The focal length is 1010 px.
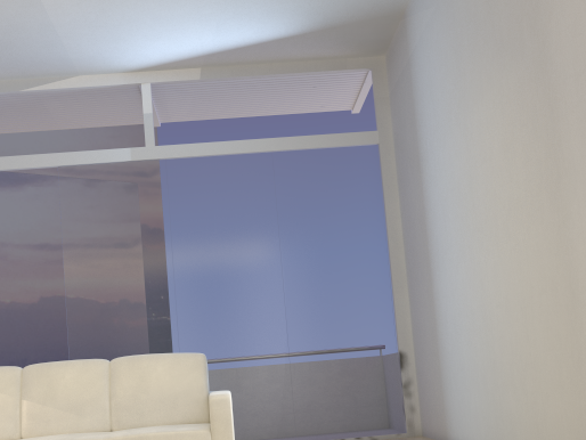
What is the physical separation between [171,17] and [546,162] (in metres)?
4.11

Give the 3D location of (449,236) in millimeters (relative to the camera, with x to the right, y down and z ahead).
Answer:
(1149, 122, 7410)

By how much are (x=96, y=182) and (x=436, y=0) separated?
3716 mm

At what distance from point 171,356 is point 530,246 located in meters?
2.56

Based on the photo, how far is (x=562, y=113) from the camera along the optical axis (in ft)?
15.7

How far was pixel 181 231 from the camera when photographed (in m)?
9.36

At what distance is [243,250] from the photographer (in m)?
9.36

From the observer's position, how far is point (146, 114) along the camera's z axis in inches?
373

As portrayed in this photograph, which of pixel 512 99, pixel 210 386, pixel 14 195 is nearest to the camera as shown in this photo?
pixel 512 99

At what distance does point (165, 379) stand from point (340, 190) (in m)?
3.42

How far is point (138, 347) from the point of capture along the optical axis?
9.16 metres

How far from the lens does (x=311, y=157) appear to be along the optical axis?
9536mm

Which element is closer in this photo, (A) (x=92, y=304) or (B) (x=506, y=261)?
(B) (x=506, y=261)

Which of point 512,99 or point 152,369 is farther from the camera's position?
point 152,369

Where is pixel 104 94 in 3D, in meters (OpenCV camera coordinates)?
(-1.82, -1.21, 9.85)

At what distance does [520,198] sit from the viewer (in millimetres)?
5575

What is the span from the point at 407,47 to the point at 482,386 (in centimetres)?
315

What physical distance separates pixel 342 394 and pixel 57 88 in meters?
3.88

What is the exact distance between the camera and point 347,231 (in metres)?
9.44

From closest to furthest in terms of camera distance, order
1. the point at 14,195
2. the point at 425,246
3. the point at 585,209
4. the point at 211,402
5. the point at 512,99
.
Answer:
the point at 585,209
the point at 512,99
the point at 211,402
the point at 425,246
the point at 14,195

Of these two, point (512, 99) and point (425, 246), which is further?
point (425, 246)

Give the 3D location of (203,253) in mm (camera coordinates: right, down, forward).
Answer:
(-826, 312, 9333)

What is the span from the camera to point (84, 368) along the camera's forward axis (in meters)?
6.65
